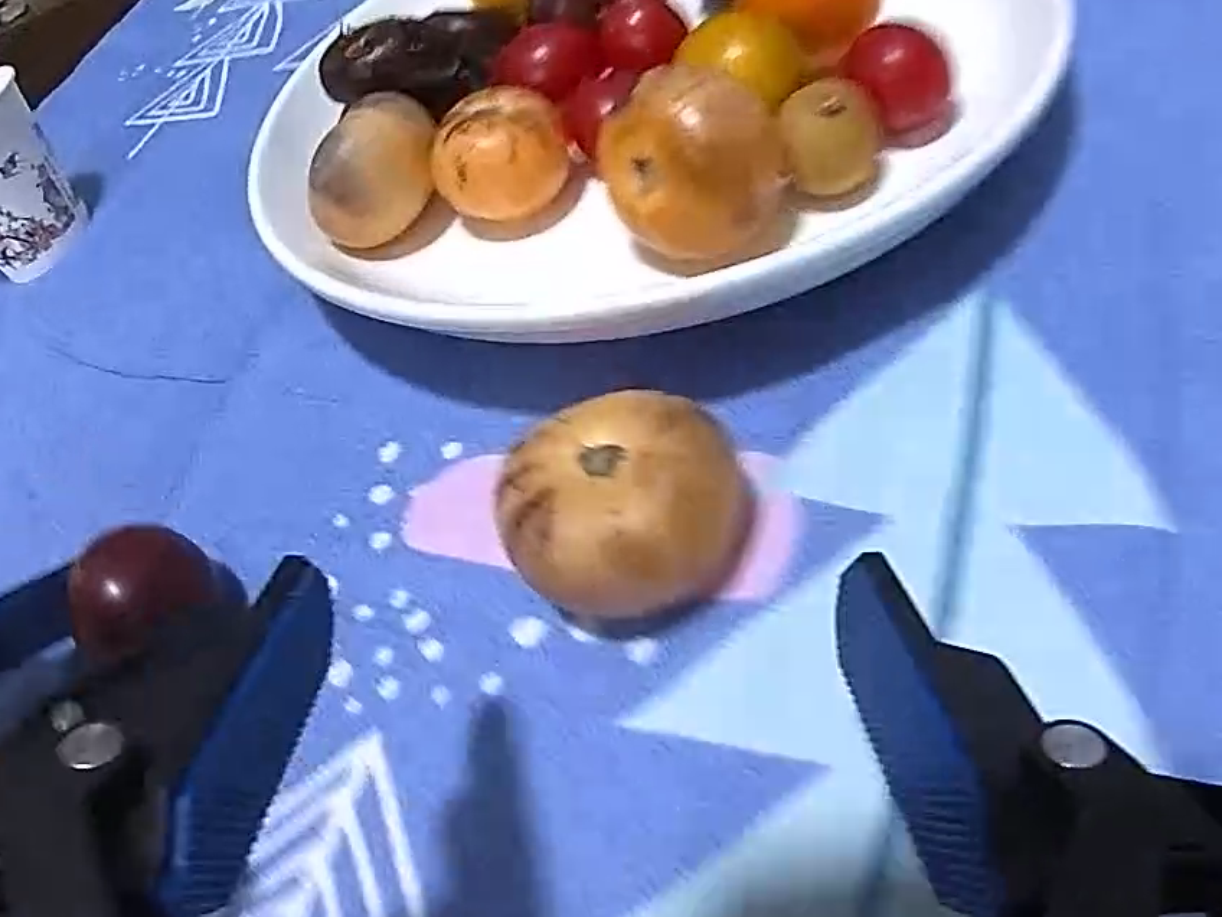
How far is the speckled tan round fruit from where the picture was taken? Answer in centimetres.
Its depth is about 15.2 cm.

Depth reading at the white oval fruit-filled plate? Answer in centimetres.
Roughly 17.3 cm from the viewpoint.

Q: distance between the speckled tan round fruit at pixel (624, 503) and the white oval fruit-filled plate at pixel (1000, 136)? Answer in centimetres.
They're about 11.1 cm apart.

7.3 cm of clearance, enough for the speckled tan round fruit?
yep

